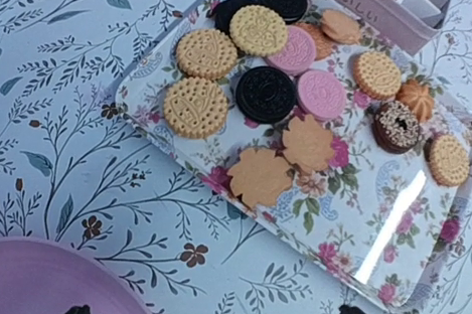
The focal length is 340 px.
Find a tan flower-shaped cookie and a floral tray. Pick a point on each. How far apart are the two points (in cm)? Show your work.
Tan flower-shaped cookie: at (260, 175), depth ~ 23.6 cm
Floral tray: at (371, 218), depth ~ 24.8 cm
Difference in the image plane ~ 9.9 cm
Depth difference = 24.8 - 23.6 = 1.2 cm
Straight-line distance = sqrt(difference in the image plane**2 + depth difference**2) = sqrt(9.9**2 + 1.2**2) = 10.0 cm
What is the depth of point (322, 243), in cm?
24.0
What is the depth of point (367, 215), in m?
0.249
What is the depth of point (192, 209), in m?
0.242
